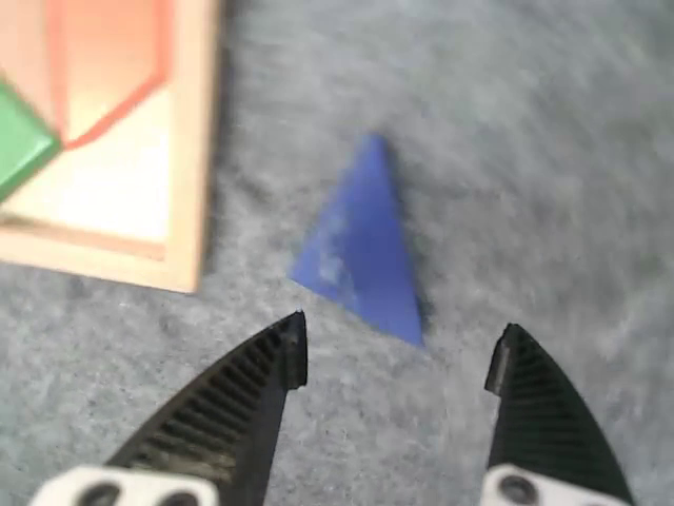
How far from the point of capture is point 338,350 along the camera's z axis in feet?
0.516

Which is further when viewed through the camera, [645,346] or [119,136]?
[645,346]

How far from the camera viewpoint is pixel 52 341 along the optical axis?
0.158 metres

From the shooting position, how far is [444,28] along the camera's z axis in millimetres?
118

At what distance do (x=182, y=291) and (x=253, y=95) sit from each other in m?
0.059

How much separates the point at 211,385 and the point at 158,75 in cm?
7.4

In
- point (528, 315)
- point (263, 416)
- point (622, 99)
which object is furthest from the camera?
point (528, 315)

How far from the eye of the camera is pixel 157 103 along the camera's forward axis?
0.123 m

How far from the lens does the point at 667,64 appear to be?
12.0 cm

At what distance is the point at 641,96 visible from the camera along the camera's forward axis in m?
0.123

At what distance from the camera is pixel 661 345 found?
0.500ft

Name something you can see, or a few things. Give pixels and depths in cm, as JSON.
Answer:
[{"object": "loose triangle", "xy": [363, 254], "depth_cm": 14.2}, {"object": "carpet", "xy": [548, 127], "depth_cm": 12.7}]

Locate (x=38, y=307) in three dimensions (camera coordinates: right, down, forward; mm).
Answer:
(-94, 19, 153)

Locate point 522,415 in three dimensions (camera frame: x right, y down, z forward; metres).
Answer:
(0.035, 0.031, 0.089)

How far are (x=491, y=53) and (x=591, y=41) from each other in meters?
0.024

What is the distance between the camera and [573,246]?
140mm

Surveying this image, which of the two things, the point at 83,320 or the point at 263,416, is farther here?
the point at 83,320
